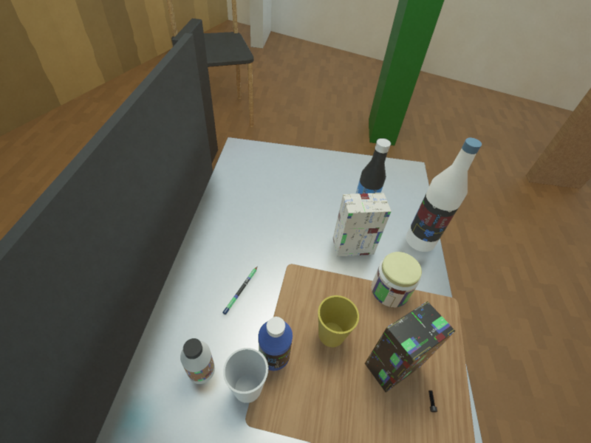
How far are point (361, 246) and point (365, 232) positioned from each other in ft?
0.17

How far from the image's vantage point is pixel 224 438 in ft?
1.87

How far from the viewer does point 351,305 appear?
651mm

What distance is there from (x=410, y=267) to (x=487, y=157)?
197.7 centimetres

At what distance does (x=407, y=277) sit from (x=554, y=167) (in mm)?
1941

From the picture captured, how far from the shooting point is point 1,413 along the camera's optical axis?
44.9 centimetres

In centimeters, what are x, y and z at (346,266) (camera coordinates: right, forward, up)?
(12.1, 81.4, -10.7)

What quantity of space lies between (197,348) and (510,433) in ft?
4.09

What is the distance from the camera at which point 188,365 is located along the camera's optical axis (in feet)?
1.85

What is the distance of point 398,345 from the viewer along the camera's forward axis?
20.95 inches

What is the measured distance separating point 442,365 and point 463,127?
2.30 metres

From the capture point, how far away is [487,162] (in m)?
2.26

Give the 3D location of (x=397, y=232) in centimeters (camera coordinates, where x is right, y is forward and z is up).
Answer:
(26.4, 89.5, -3.0)

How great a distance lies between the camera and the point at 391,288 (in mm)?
697

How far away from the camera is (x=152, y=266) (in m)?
0.85

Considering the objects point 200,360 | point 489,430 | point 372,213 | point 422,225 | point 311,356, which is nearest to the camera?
point 200,360

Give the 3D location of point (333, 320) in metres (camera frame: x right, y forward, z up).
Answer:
(0.078, 0.707, -0.204)

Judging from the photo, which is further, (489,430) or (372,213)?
(489,430)

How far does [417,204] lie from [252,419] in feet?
2.25

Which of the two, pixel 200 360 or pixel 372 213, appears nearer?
pixel 200 360

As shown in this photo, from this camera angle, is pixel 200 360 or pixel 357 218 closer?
pixel 200 360

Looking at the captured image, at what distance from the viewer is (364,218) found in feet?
2.41

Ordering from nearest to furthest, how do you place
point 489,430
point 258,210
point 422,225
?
point 422,225 < point 258,210 < point 489,430
